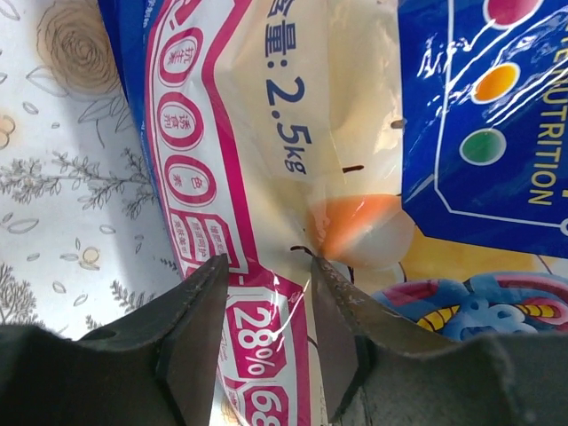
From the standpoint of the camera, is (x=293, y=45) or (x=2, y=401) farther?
(x=293, y=45)

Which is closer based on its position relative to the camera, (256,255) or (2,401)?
(2,401)

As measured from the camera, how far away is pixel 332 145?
0.384 feet

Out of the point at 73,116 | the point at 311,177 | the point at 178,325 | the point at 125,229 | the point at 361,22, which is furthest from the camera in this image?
the point at 125,229

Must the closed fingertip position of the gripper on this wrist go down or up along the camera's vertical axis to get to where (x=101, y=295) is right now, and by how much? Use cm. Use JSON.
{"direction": "down", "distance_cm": 2.0}

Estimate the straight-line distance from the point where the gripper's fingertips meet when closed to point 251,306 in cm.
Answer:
1.8

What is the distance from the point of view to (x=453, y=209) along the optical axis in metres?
0.116

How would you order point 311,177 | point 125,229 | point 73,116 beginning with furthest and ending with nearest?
point 125,229 > point 73,116 > point 311,177

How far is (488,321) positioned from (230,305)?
92mm

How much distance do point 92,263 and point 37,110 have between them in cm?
7.1

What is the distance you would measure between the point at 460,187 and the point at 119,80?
15.4cm

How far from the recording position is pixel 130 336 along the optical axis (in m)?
0.071

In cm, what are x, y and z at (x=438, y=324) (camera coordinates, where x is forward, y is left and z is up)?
(13.0, -5.2, -3.8)

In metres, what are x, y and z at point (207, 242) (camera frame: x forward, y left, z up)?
(0.147, 0.030, -0.011)

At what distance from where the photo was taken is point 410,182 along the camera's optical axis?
117 millimetres

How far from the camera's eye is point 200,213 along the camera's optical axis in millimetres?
143

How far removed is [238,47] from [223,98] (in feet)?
0.054

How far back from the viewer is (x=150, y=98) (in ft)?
0.462

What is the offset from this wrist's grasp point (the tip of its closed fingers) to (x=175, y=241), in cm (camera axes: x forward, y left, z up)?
(0.9, 3.9, 0.8)

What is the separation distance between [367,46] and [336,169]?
0.117 feet

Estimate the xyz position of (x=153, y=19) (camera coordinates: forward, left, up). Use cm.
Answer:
(13.9, 4.8, 7.1)

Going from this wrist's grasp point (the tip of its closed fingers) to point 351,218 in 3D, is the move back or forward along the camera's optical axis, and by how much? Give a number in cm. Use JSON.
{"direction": "back", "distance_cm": 2.3}

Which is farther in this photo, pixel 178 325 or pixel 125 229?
pixel 125 229

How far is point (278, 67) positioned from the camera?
11.2cm

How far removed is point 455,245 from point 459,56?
0.180 ft

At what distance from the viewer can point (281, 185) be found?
129mm

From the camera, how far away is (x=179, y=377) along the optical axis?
0.071m
